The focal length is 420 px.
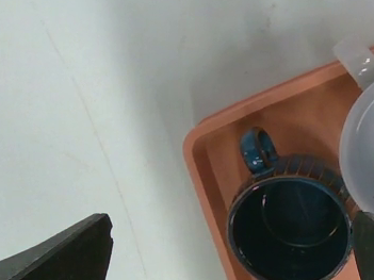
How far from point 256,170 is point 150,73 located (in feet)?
0.44

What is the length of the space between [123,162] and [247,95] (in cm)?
12.4

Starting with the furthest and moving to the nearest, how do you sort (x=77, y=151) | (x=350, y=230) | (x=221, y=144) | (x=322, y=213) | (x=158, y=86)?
(x=77, y=151), (x=158, y=86), (x=221, y=144), (x=322, y=213), (x=350, y=230)

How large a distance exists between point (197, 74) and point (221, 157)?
0.07 metres

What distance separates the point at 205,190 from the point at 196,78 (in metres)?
0.09

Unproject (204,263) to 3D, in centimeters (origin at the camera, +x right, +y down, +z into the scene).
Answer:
(1.5, 10.7, 35.6)

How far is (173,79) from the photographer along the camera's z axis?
339 mm

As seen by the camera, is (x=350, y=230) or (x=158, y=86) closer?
(x=350, y=230)

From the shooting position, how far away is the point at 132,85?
354 millimetres

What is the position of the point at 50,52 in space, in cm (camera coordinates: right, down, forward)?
(-11.5, -7.4, 37.7)

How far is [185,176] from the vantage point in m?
0.35

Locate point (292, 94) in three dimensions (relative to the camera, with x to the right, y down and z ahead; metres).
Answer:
(0.070, -0.030, 0.274)

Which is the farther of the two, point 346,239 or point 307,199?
point 307,199

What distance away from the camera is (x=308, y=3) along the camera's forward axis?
29.4cm

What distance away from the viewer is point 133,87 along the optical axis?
0.35 meters

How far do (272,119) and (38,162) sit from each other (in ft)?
0.73

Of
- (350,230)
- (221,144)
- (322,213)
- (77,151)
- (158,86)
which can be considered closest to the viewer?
(350,230)

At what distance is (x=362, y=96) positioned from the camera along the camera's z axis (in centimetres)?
18.7

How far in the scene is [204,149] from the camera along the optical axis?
1.047 feet

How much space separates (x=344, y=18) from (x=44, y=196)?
0.30 m

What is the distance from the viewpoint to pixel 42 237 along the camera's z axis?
0.41m

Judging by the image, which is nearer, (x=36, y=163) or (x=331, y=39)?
(x=331, y=39)

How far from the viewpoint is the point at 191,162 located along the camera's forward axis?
30.4cm
